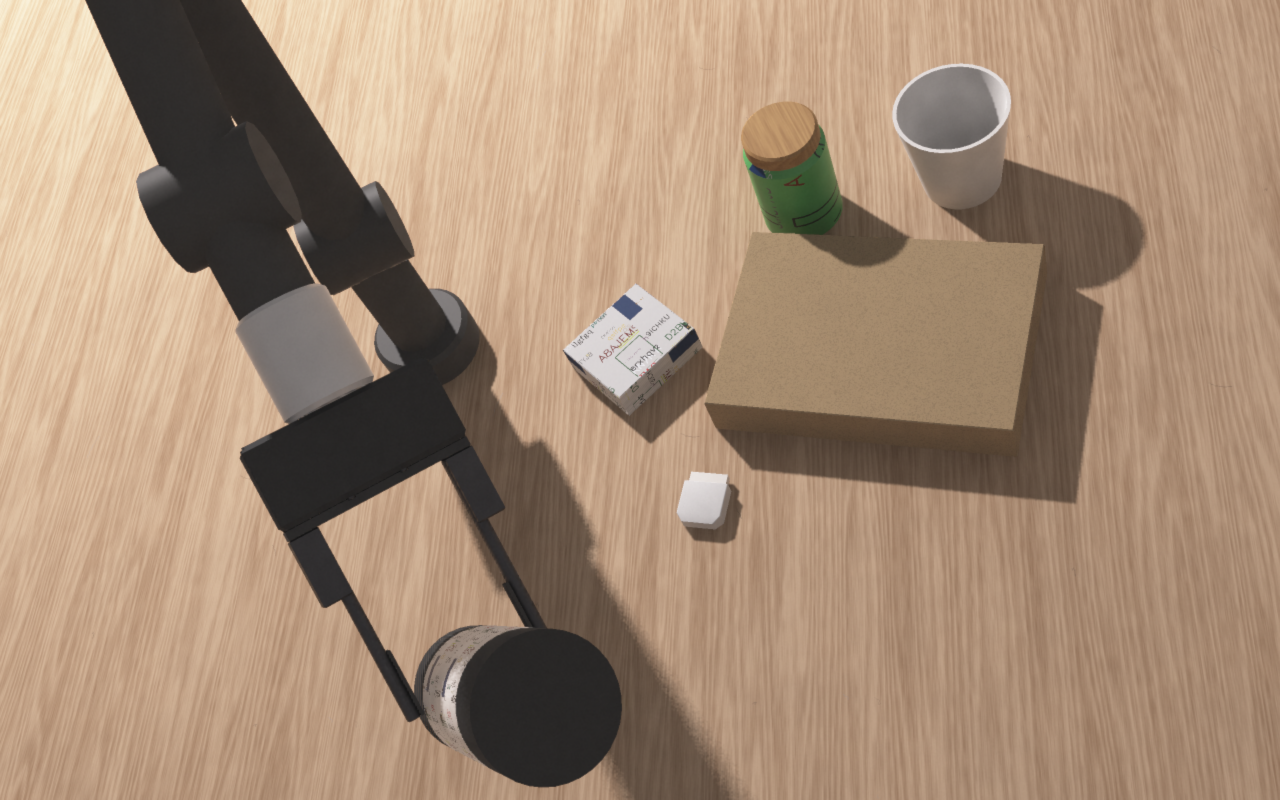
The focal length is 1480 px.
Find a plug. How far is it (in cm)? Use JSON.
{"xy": [704, 500], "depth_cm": 109.1}
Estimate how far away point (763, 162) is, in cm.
112.7
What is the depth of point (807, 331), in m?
1.112
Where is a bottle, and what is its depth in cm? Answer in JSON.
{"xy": [521, 701], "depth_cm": 71.6}
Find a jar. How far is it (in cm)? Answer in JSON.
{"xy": [791, 169], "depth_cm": 113.1}
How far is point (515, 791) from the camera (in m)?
1.027
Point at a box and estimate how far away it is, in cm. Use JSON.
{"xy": [633, 348], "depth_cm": 116.3}
